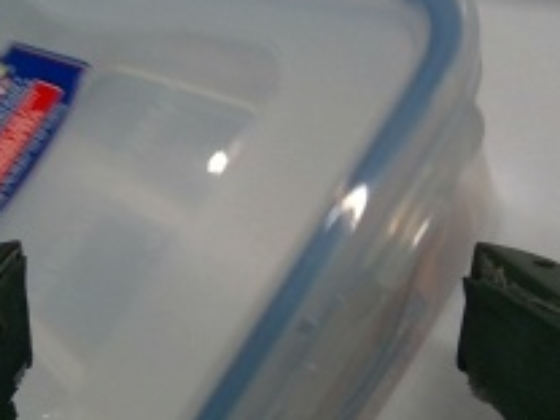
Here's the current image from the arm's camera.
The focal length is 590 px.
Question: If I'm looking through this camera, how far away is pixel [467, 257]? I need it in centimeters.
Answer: It's about 15.2 centimeters away.

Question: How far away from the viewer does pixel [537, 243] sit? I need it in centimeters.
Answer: Around 14.7 centimeters.

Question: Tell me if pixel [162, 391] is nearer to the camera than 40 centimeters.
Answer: Yes

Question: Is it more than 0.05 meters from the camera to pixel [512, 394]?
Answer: Yes

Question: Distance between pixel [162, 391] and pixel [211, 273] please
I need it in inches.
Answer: It comes to 1.4 inches.

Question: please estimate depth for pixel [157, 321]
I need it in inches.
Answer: About 6.4 inches from the camera.

